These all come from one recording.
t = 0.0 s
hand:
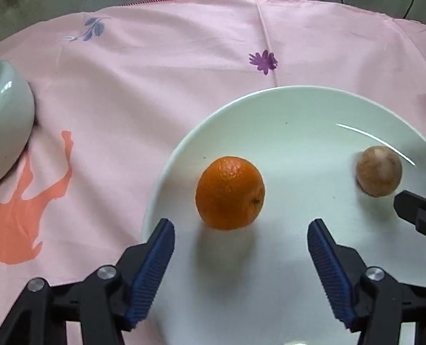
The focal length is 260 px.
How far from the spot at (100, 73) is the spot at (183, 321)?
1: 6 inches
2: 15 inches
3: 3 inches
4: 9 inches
4

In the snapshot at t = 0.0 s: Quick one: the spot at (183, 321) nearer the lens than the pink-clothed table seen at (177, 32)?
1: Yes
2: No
1

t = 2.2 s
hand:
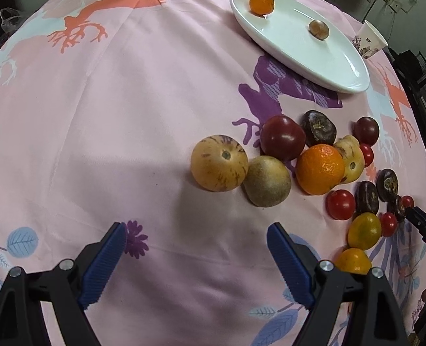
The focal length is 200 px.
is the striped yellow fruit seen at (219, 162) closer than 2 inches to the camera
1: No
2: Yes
1

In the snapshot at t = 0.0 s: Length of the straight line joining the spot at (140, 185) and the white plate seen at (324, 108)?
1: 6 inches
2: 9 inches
1

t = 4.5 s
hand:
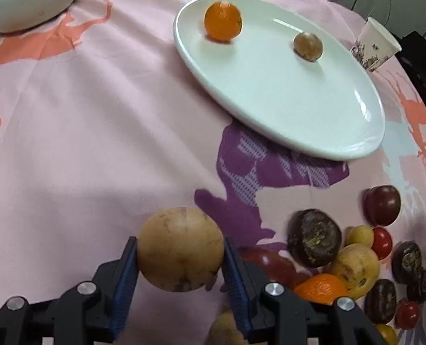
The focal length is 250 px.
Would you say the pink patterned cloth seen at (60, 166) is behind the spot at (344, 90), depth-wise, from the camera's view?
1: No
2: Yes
1

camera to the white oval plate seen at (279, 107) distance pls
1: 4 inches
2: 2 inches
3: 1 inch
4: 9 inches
4

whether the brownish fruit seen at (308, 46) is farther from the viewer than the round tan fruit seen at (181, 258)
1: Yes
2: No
1

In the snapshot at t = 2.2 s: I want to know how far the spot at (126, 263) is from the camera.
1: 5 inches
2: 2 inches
1

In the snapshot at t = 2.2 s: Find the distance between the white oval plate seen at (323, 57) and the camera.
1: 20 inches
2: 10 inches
2

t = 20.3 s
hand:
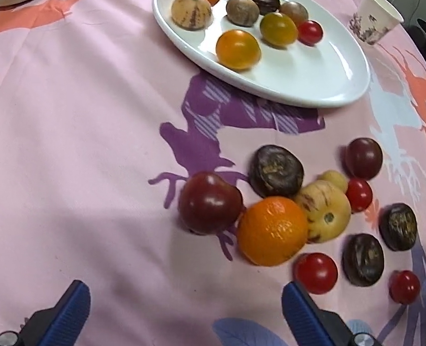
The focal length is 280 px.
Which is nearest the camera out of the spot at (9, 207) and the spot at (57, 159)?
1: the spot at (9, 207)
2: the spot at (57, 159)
1

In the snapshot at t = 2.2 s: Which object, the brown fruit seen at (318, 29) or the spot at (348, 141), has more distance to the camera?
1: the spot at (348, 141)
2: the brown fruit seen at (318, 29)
2

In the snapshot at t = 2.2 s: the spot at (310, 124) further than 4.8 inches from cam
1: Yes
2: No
1

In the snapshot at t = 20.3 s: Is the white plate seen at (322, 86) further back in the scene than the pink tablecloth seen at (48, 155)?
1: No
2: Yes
2

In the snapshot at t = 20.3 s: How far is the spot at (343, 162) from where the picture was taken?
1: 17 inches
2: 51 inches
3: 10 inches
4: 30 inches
3

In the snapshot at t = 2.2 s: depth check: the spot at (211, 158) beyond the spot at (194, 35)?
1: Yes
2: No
2

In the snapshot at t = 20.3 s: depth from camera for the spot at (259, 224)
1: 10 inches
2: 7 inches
2

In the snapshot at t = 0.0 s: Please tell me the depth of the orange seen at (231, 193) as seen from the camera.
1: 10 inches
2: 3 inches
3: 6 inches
3

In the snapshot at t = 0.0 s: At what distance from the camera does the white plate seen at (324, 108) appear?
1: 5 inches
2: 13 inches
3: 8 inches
3

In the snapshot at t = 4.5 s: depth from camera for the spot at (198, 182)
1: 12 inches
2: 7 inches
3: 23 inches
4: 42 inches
2

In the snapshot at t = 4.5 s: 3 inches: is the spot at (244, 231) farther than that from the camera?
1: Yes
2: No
1

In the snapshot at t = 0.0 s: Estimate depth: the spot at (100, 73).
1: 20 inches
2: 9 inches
2

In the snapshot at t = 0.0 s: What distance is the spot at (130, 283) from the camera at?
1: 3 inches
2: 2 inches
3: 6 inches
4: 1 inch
1

